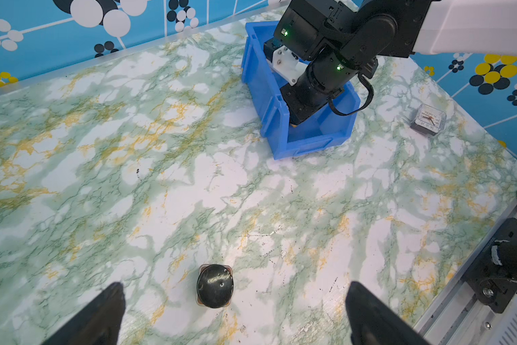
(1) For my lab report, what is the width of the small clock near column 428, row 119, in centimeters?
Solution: 6.4
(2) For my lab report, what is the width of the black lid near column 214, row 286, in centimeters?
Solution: 4.4
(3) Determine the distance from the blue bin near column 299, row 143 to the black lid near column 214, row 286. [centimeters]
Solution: 27.2
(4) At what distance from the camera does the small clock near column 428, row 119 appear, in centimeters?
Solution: 53.9
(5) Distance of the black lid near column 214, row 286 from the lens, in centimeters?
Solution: 26.4
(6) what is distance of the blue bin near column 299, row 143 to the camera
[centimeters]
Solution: 41.8
